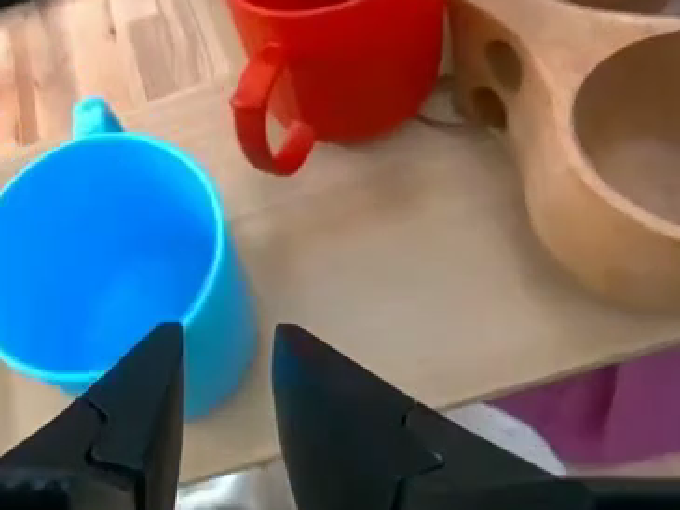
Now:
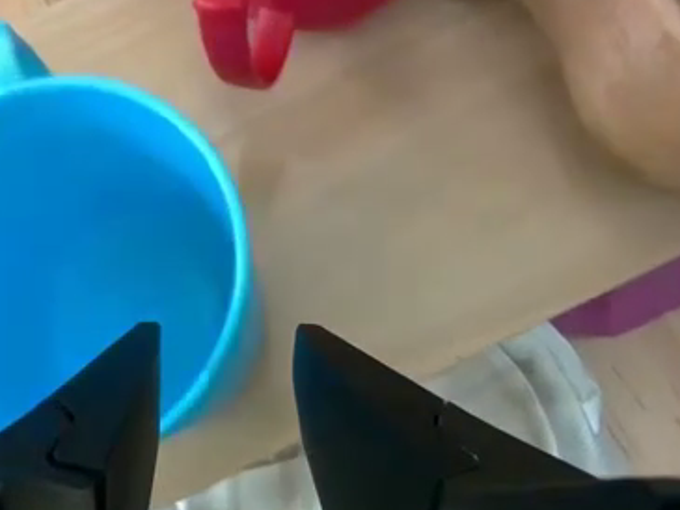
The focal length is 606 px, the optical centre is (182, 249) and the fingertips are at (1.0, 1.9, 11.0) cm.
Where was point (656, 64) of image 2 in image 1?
[563, 187]
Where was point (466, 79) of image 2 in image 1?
[452, 196]
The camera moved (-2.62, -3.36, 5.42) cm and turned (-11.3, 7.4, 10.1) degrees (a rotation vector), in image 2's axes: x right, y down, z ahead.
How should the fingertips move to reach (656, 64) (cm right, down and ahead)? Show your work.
Match in image 1: (563, 187)
Lens distortion: small
Without the rotation = (563, 187) rotated by (11.3, -7.4, -10.1) degrees = (451, 12)
Shift in x = 451 − 656 = -205 px
Pixels from centre = 451 − 182 = 269 px
Depth = (focal length × move right − pixels from centre × move ahead) / shift = (606 × (-2.62) − 269 × 5.42) / (-205) = (-1587.72 − 1457.98) / (-205) = -3045.7 / (-205) = 14.9 cm
Right of the camera ≈ 11.9 cm
Down from the camera ≈ -4.6 cm
Offset = (right, down, depth) − fingertips = (11.9, -4.6, 14.9) − (1.0, 1.9, 11.0) = (10.9, -6.5, 3.9) cm
Between the fingers? no
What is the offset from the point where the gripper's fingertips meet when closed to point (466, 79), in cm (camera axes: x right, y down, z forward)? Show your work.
Match in image 1: (452, 196)
Lens distortion: small
Without the rotation = (452, 196) rotated by (11.3, -7.4, -10.1) degrees = (349, 37)
Shift in x = 349 − 466 = -117 px
Pixels from centre = 349 − 182 = 167 px
Depth = (focal length × move right − pixels from centre × move ahead) / shift = (606 × (-2.62) − 167 × 5.42) / (-117) = (-1587.72 − 905.14) / (-117) = -2492.86 / (-117) = 21.3 cm
Right of the camera = (x − centre x) × depth / focal length = (466 − 182) × 21.3 / 606 = 10.0 cm
Down from the camera = (y − centre y) × depth / focal length = (79 − 249) × 21.3 / 606 = -6.0 cm
Offset = (right, down, depth) − fingertips = (10.0, -6.0, 21.3) − (1.0, 1.9, 11.0) = (9.0, -7.9, 10.3) cm
Between the fingers? no
